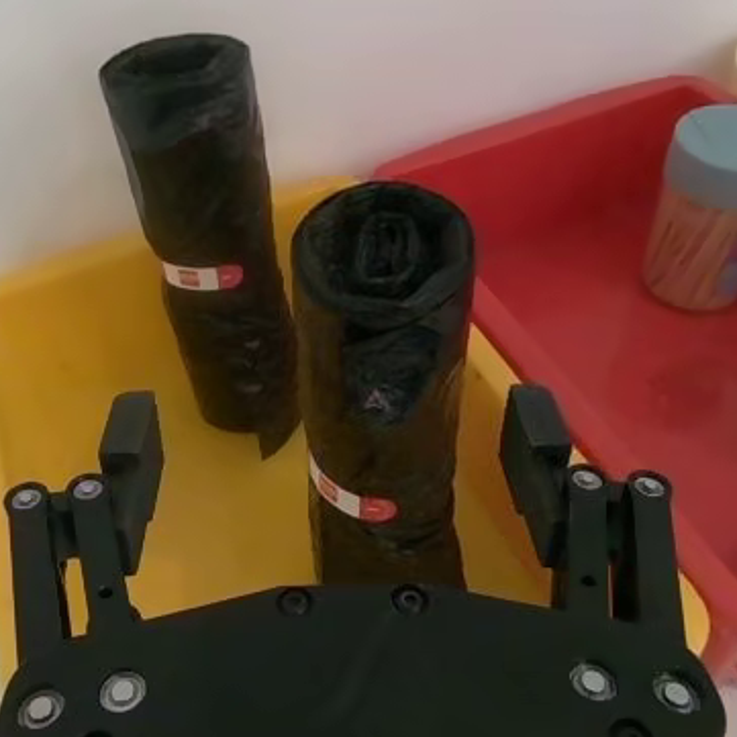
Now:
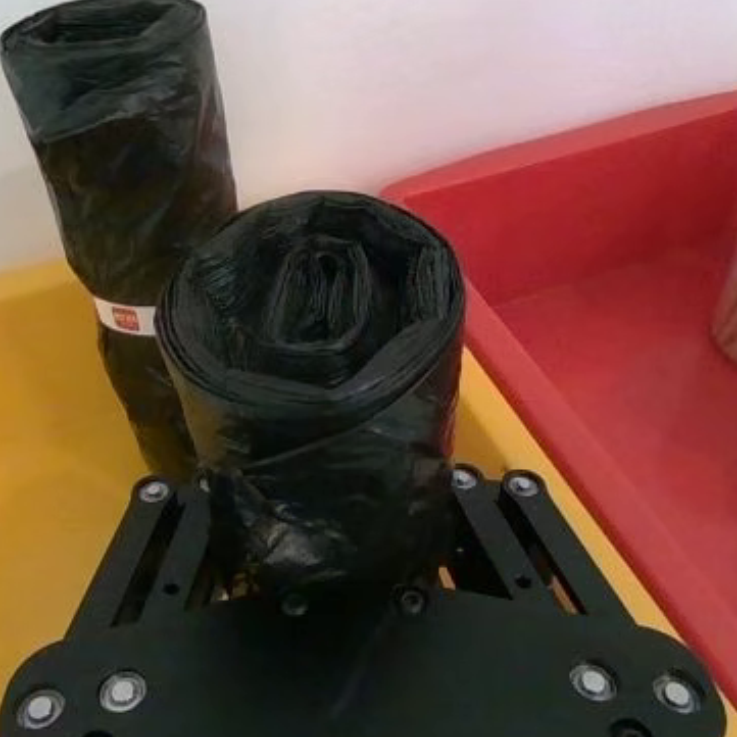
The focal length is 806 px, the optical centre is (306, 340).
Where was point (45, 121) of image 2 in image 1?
[141, 137]
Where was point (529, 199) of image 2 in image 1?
[491, 173]
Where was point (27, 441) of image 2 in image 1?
[93, 386]
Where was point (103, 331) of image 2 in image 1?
[168, 289]
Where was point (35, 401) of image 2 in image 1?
[100, 352]
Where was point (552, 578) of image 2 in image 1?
on the gripper
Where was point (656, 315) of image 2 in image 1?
[597, 264]
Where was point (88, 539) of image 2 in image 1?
hidden
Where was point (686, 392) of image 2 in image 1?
[620, 324]
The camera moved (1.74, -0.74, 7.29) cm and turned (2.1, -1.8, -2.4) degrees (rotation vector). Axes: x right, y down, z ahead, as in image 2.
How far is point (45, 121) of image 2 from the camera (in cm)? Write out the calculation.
Same point in image 1: (141, 137)
Lens distortion: small
With the camera's turn undone = (141, 137) rotated by (-2.1, 1.8, 2.4) degrees = (176, 163)
Parallax in x = 176 − 45 = 131 px
Pixels from centre = 176 − 306 = -130 px
Depth = (focal length × move right − pixels from centre × move ahead) / parallax = (806 × 1.74 − (-130) × 7.29) / 131 = (1402.44 − (-947.7)) / 131 = 2350.14 / 131 = 17.9 cm
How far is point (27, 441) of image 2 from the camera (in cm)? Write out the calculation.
Same point in image 1: (93, 386)
Lens distortion: small
With the camera's turn undone = (93, 386) rotated by (-2.1, 1.8, 2.4) degrees = (117, 407)
Parallax in x = 117 − 27 = 90 px
Pixels from centre = 117 − 306 = -189 px
Depth = (focal length × move right − pixels from centre × move ahead) / parallax = (806 × 1.74 − (-189) × 7.29) / 90 = (1402.44 − (-1377.81)) / 90 = 2780.25 / 90 = 30.9 cm
